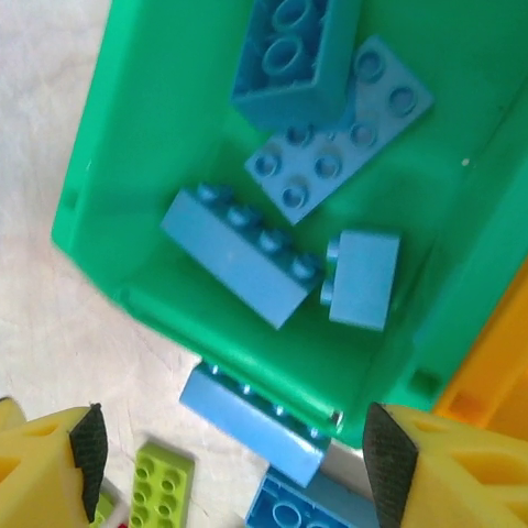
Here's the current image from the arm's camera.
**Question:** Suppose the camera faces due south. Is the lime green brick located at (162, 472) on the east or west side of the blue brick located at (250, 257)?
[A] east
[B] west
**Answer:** [A]

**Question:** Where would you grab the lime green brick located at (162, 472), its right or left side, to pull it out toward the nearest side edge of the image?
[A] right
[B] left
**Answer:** [B]

